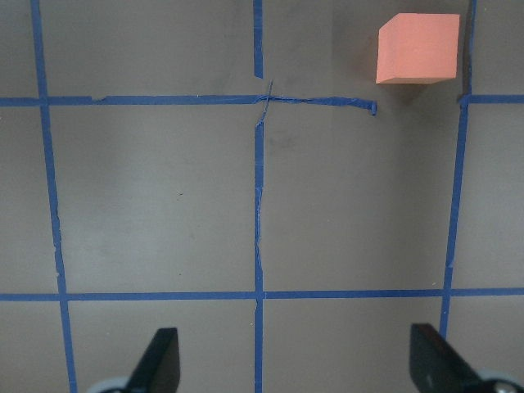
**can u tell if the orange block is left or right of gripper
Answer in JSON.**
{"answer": "right"}

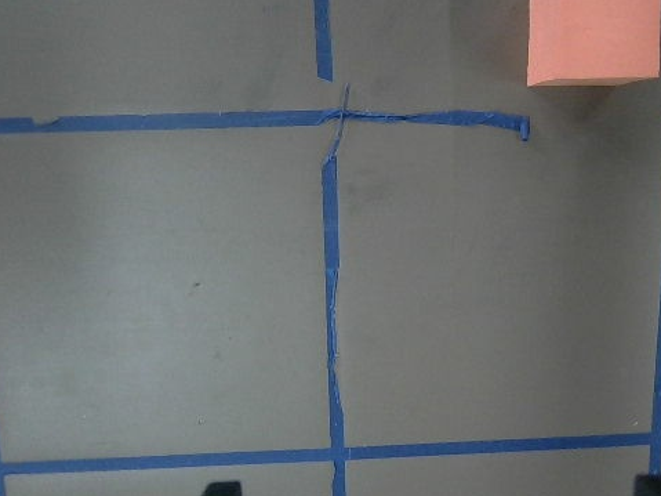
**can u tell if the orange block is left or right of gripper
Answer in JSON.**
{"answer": "right"}

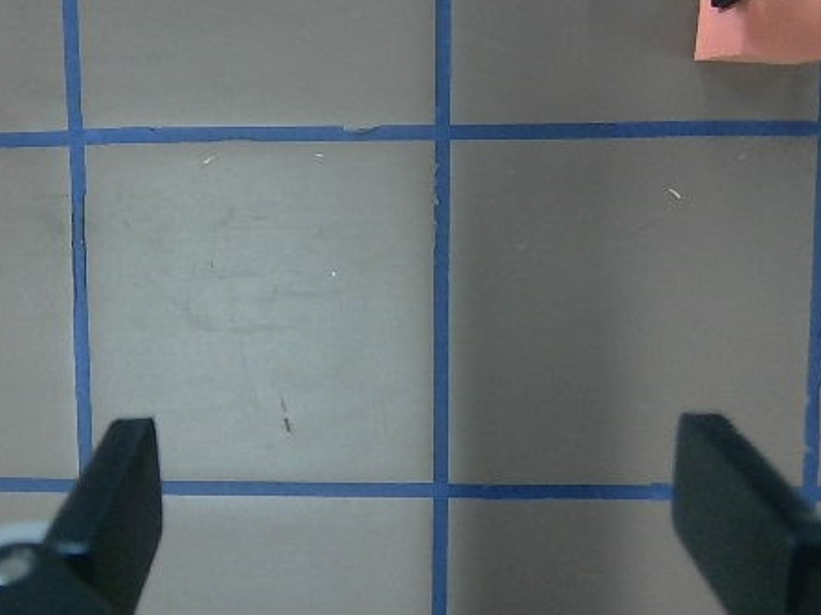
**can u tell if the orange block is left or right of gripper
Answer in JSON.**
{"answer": "right"}

